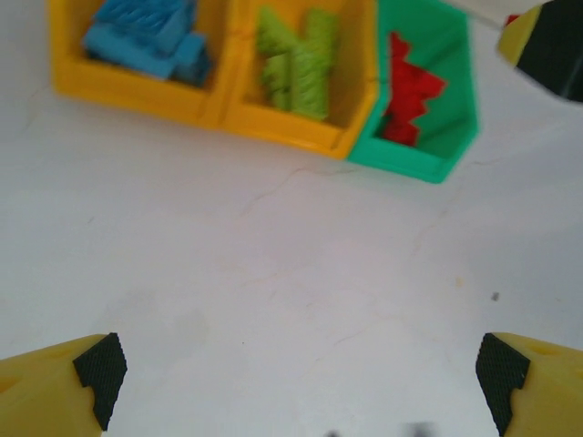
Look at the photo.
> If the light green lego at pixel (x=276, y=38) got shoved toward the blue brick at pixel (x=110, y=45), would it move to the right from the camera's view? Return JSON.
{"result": "no"}
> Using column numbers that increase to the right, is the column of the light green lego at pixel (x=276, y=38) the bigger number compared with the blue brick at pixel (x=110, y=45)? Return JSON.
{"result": "yes"}
